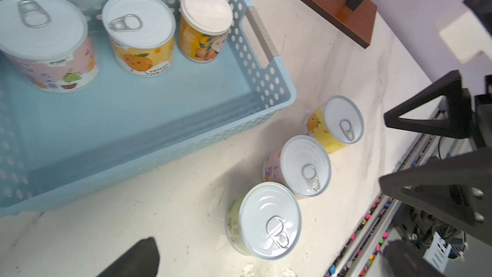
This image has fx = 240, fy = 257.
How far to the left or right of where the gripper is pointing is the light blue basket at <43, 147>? Left by 242 millimetres.
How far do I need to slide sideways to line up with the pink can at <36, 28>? Left by 232 millimetres.
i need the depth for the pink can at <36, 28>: 230 millimetres.
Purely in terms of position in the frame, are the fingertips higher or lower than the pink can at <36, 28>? Lower.
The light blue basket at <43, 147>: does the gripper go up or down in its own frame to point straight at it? Down.
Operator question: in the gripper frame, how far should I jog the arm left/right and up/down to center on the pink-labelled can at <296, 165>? Right by 29 millimetres; down by 94 millimetres.
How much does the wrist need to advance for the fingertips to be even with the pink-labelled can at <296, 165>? 178 millimetres.
